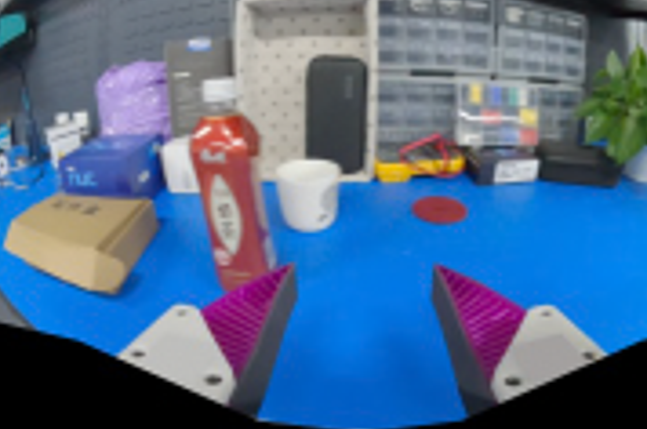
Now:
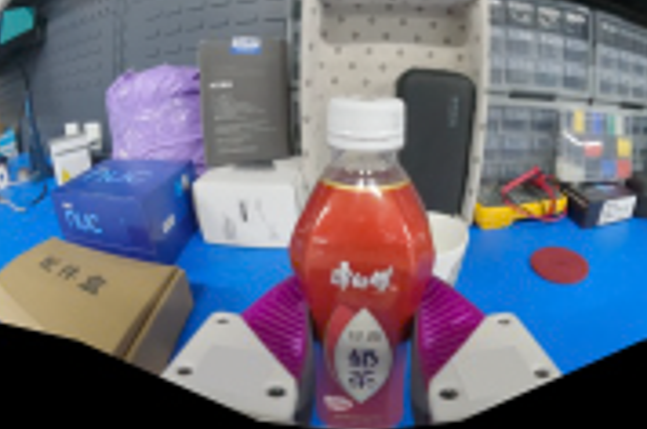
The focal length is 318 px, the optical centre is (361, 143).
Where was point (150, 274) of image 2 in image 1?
[129, 203]
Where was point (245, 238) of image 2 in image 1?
hidden
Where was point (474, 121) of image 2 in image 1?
[366, 94]
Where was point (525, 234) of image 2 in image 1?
[423, 189]
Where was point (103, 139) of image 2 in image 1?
[91, 124]
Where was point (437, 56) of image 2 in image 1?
[344, 44]
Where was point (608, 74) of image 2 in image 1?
[513, 52]
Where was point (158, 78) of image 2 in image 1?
[136, 71]
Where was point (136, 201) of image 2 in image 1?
[121, 158]
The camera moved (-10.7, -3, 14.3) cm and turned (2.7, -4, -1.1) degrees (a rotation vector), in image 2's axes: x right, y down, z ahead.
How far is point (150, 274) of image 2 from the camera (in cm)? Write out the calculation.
Same point in image 1: (129, 203)
Lens distortion: too large to triangulate
Depth ≈ 23.7 cm
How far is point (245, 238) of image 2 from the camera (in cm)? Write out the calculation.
Same point in image 1: hidden, so can't triangulate
Depth ≈ 40.6 cm
